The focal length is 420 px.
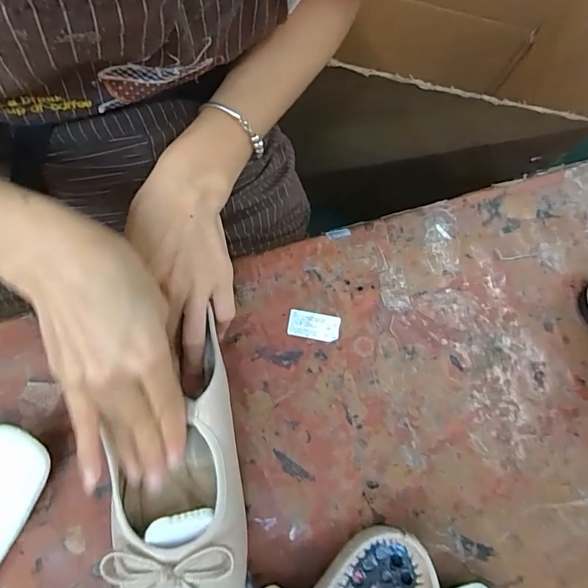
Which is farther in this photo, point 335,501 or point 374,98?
point 374,98

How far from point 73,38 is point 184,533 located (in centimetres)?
26.4

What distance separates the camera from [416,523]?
12.52 inches

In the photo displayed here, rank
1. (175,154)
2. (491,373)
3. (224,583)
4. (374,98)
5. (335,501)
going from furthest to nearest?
(374,98) → (491,373) → (335,501) → (175,154) → (224,583)

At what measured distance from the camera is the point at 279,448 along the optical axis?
12.58 inches

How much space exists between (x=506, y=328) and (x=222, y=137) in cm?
27.0

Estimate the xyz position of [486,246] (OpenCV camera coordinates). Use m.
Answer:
(0.163, -0.042, 0.369)

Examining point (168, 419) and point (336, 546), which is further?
point (336, 546)

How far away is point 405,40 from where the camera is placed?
995mm

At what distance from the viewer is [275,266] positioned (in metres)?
0.35

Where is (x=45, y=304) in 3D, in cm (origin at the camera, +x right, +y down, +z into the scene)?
(-13.5, 0.5, 22.3)

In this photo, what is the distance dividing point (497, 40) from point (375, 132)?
1.573 feet

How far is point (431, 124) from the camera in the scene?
71.9 centimetres

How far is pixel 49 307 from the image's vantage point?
22.3 cm

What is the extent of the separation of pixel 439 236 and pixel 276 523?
0.26 m

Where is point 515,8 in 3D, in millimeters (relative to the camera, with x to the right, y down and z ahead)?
(484, -628, 908)

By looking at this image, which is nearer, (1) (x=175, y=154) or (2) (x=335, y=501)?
(1) (x=175, y=154)

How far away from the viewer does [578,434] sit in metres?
0.34

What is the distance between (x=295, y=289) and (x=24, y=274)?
0.19 meters

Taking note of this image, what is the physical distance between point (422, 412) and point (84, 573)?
0.850ft

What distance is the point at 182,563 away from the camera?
0.828 ft

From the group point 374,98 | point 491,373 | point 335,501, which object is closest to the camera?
point 335,501

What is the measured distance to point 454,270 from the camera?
36.1 centimetres
